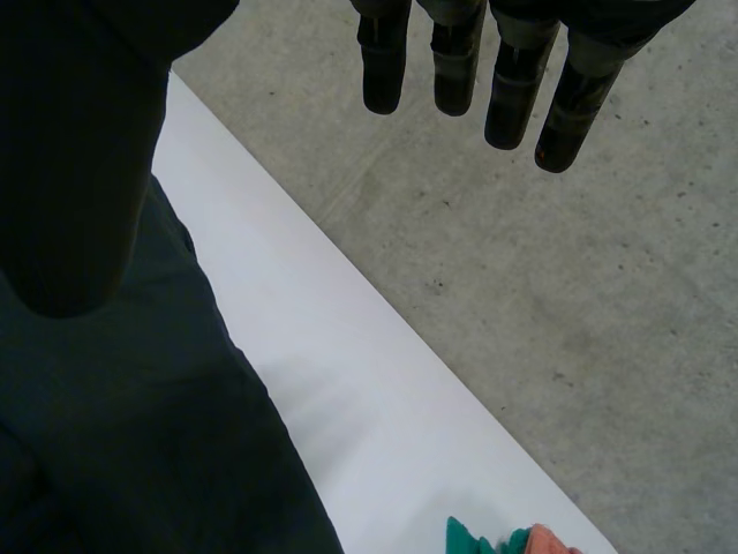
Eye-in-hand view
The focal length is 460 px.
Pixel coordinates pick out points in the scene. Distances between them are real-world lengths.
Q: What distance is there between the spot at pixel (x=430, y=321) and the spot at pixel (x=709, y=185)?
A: 38.4cm
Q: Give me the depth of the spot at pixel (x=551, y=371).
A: 61.4cm
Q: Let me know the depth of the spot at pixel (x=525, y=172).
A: 60.9cm
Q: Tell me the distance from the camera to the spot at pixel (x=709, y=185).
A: 52.9cm
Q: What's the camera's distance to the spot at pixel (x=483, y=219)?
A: 63.5cm
